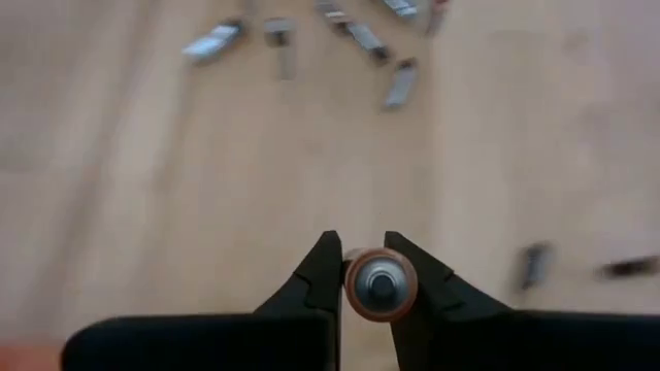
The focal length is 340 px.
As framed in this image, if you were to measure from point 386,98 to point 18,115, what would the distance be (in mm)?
289

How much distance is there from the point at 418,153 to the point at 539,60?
135 mm

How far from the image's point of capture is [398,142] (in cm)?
24.7

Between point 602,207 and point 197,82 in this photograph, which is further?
point 197,82

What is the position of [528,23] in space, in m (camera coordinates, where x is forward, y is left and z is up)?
(0.283, -0.168, 0.140)

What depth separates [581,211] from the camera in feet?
0.743

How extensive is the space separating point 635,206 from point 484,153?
4.18 inches

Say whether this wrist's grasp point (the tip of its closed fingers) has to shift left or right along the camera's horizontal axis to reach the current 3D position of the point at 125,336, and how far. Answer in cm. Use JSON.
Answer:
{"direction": "left", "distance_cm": 3.2}

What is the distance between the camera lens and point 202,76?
0.270 metres

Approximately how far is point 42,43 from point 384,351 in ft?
1.204

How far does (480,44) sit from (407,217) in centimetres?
16.4

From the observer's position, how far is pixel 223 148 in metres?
0.248

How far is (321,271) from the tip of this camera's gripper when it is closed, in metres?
0.036

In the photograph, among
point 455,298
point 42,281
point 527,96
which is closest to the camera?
point 455,298

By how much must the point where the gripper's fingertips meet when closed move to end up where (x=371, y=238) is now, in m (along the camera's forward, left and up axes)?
(0.113, -0.016, -0.016)

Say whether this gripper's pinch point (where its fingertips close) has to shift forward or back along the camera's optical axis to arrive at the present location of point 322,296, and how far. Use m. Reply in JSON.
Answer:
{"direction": "back", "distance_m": 0.044}

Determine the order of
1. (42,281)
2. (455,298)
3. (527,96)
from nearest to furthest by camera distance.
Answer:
(455,298) < (42,281) < (527,96)

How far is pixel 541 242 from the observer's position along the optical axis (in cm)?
21.9

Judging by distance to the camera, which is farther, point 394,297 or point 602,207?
point 602,207

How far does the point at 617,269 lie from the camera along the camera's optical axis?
0.213m

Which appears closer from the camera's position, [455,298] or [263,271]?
[455,298]

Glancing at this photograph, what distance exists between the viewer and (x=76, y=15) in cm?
29.4

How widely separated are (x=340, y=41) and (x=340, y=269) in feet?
0.806

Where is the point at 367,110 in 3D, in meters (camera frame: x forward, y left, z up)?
(0.257, -0.027, 0.059)

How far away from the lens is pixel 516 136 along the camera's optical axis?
0.810 feet

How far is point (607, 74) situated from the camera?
264mm

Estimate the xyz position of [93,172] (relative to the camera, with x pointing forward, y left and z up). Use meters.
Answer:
(0.242, 0.175, 0.011)
